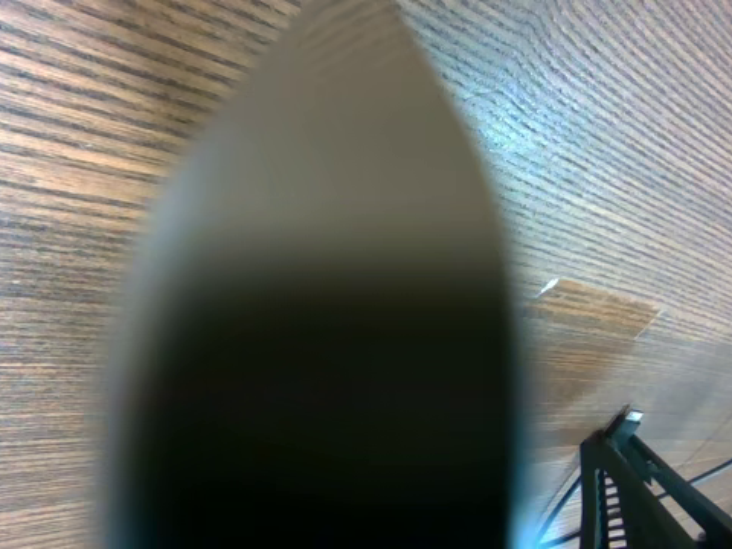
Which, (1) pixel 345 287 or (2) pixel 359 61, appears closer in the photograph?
(2) pixel 359 61

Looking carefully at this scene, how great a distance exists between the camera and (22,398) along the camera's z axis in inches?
4.04

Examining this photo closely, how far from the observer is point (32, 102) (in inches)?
2.92

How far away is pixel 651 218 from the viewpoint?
17.3cm

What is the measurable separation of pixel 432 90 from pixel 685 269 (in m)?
0.163

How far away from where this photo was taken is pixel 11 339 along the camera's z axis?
9.4cm

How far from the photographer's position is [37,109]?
7.5 cm

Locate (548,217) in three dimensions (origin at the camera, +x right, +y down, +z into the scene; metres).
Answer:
(0.053, -0.017, 0.147)

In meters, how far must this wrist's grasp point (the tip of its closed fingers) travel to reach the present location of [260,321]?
0.034

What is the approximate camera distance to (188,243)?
97 millimetres

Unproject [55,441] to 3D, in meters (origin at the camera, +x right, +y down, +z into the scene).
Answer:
(-0.073, 0.039, 0.113)

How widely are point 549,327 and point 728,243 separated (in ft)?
0.313

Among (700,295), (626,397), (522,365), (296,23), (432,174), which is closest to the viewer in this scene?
(296,23)

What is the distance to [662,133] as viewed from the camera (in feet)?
0.487

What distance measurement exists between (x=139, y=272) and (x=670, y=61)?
0.142 meters

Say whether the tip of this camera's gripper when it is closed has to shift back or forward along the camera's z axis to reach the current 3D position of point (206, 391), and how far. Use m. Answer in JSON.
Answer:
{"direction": "forward", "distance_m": 0.018}

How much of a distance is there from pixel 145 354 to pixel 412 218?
6.7 centimetres

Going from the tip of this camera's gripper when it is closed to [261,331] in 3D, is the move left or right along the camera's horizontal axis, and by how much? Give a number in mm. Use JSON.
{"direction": "left", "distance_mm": 20}

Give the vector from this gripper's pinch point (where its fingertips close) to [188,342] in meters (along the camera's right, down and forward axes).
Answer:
(-0.035, -0.019, 0.011)

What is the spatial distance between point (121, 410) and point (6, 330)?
3.2 cm

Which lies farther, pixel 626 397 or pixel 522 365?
pixel 626 397

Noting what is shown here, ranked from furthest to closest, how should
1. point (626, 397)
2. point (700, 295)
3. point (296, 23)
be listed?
point (626, 397) > point (700, 295) > point (296, 23)

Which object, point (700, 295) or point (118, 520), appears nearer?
point (118, 520)

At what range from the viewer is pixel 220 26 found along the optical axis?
80 mm

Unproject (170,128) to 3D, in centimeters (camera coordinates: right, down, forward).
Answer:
(-3.4, -2.6, 8.6)

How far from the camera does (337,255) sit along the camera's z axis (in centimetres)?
11.2

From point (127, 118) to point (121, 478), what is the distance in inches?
2.54
